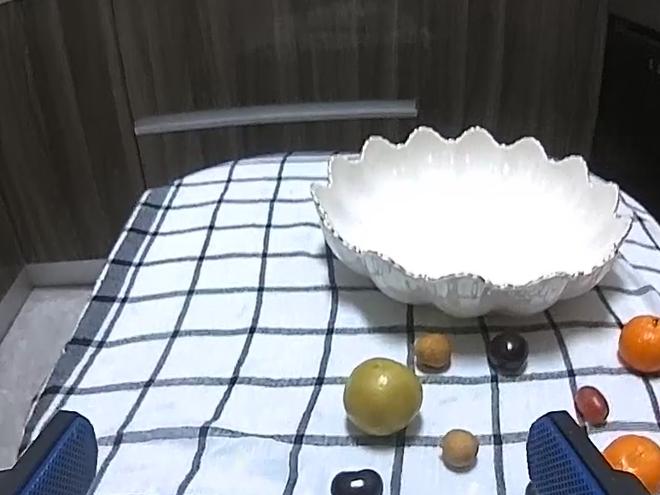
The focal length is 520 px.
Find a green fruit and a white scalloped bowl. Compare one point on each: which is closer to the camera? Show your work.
Green fruit: pixel (382, 399), depth: about 29.3 cm
White scalloped bowl: pixel (471, 226), depth: about 50.6 cm
Compare the depths: 29.3 < 50.6
Answer: green fruit
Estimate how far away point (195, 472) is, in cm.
29.4
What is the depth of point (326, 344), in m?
0.39
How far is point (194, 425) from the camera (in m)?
0.33
